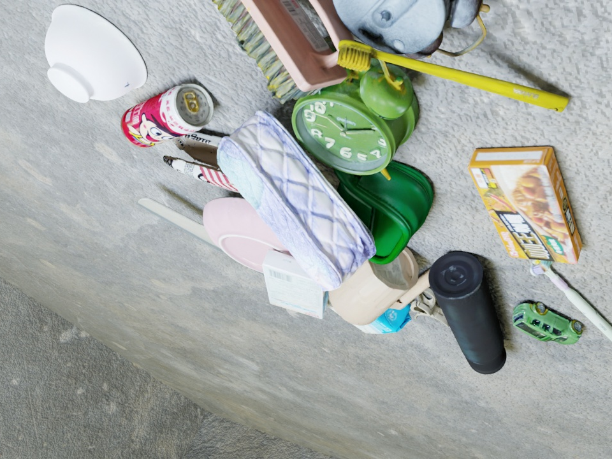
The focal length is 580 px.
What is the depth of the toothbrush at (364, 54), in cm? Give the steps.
Edges: (339, 52), (563, 110)
Real size across the line of sight ≈ 17.4 cm
Apparent size = √((563 − 339)² + (110 − 52)²) = 231 px
Distance = focal length × real size ÷ apparent size = 580 × 17.4 ÷ 231 = 43.7 cm
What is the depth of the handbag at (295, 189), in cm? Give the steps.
Edges: (236, 129), (355, 271)
Real size across the line of sight ≈ 19.6 cm
Apparent size = √((355 − 236)² + (271 − 129)²) = 185 px
Distance = focal length × real size ÷ apparent size = 580 × 19.6 ÷ 185 = 61.4 cm
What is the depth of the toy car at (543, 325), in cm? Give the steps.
Edges: (514, 307), (578, 340)
Real size across the line of sight ≈ 9.4 cm
Apparent size = √((578 − 514)² + (340 − 307)²) = 72 px
Distance = focal length × real size ÷ apparent size = 580 × 9.4 ÷ 72 = 75.7 cm
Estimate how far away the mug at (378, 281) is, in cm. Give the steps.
Edges: (331, 308), (418, 267)
Real size across the line of sight ≈ 13.0 cm
Apparent size = √((418 − 331)² + (308 − 267)²) = 96 px
Distance = focal length × real size ÷ apparent size = 580 × 13.0 ÷ 96 = 78.5 cm
